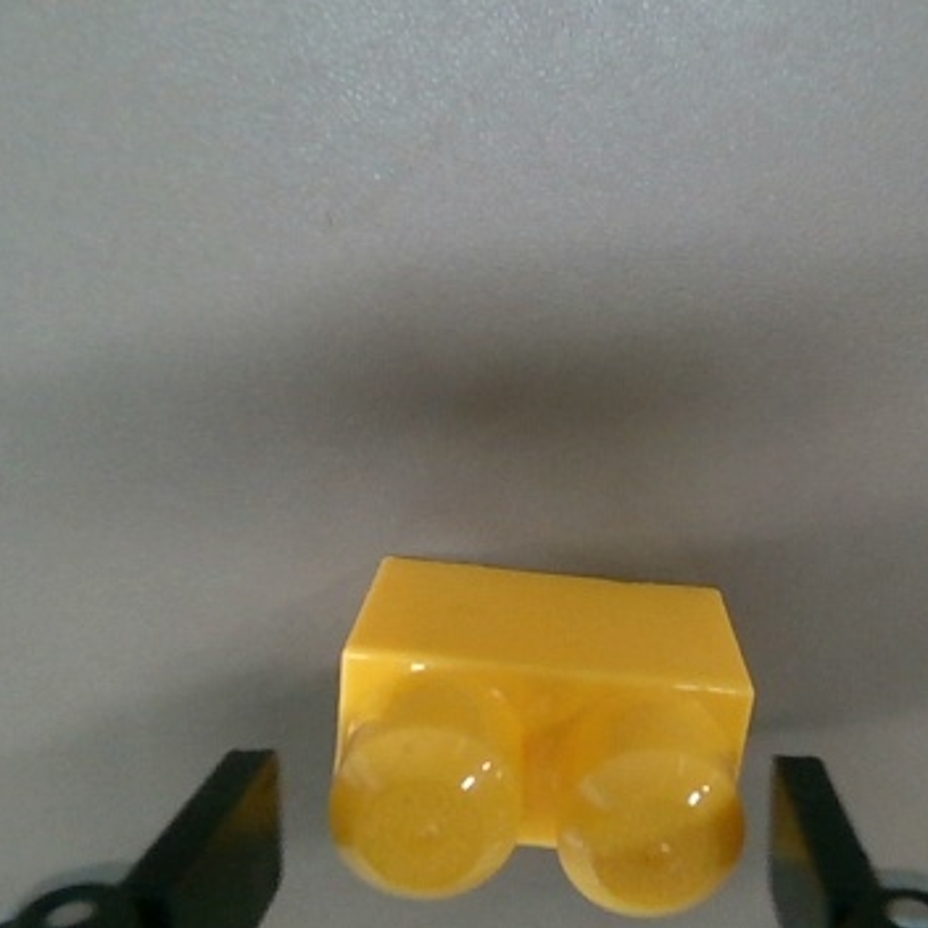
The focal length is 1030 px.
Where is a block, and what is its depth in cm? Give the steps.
Location: (568, 713)
Opposite edges: (339, 721), (741, 755)
Size in the image = √((741 - 339)² + (755 - 721)²) = 403 px
Real size ≈ 6.0 cm
Distance = focal length · real size / size in the image = 1030 · 6.0 / 403 = 15.3 cm
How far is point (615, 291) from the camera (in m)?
0.174
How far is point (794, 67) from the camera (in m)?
0.167
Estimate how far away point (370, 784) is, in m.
0.136
